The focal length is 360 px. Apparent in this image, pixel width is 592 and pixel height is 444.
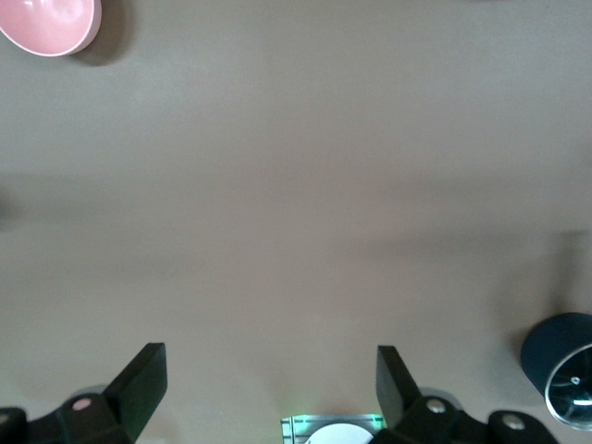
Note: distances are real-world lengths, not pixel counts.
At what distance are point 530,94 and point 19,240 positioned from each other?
0.830 m

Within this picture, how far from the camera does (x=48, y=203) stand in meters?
0.572

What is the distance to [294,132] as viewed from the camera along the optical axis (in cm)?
52.9

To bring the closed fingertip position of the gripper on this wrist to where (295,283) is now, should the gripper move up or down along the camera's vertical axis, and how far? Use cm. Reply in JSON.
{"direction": "down", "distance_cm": 4.2}

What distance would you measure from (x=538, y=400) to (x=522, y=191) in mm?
419

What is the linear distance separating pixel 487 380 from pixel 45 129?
0.863 metres

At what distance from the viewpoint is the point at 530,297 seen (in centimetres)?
60.5

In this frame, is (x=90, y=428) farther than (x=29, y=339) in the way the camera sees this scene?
No

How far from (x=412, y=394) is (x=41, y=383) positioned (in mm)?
823

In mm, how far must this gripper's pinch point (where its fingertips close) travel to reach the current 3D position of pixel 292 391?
577

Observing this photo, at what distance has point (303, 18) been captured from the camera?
48.2 centimetres

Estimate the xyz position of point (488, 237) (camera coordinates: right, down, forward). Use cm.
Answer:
(30.6, 2.2, 57.2)

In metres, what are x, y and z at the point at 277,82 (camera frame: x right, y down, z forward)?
(-0.030, -0.200, 0.508)

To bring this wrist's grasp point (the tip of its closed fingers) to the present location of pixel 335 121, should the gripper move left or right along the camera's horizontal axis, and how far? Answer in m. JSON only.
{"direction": "right", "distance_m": 0.065}

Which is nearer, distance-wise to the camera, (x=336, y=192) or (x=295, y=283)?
(x=336, y=192)

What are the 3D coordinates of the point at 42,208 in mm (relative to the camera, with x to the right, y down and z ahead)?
(-416, -24, 576)

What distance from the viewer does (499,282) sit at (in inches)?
23.52

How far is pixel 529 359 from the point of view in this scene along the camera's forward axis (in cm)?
60.9

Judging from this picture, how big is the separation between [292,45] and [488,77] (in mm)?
279

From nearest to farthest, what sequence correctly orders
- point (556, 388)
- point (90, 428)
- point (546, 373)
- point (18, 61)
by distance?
point (90, 428)
point (18, 61)
point (546, 373)
point (556, 388)

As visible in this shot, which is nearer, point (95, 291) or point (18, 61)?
point (18, 61)

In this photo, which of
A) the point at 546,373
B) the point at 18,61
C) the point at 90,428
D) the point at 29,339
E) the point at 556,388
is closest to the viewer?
the point at 90,428

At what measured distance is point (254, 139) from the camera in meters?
0.533

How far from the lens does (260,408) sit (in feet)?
2.275

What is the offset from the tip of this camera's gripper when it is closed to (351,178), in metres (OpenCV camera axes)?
(0.093, -0.128, 0.385)

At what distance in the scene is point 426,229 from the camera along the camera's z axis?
57.1 centimetres

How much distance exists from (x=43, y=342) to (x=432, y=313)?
2.323ft
